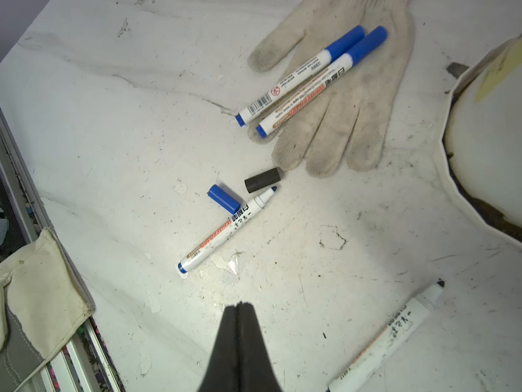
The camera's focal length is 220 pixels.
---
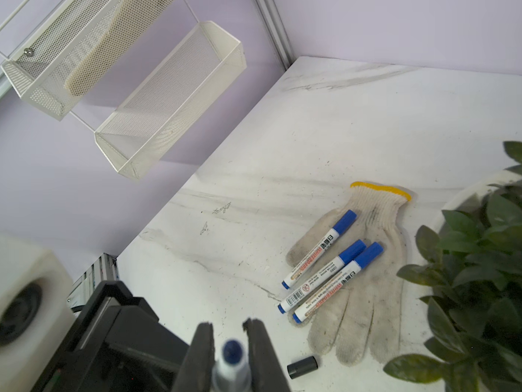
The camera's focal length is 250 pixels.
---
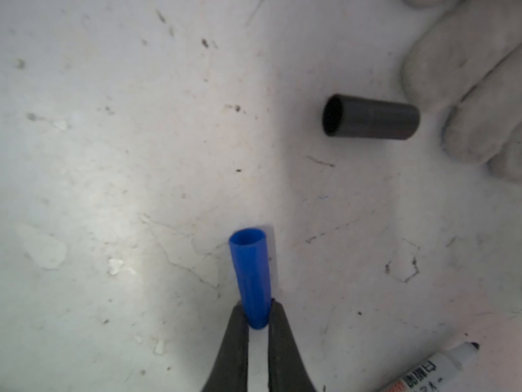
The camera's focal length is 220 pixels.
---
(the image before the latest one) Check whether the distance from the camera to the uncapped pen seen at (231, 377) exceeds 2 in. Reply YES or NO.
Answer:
YES
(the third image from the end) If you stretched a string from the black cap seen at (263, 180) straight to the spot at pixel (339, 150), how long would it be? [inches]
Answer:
That's roughly 2.9 in.
